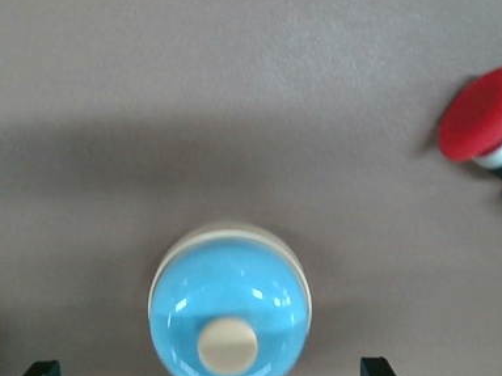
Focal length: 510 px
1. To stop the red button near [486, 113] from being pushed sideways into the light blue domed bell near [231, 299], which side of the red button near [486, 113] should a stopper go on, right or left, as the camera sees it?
left
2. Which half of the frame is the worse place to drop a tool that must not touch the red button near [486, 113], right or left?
right
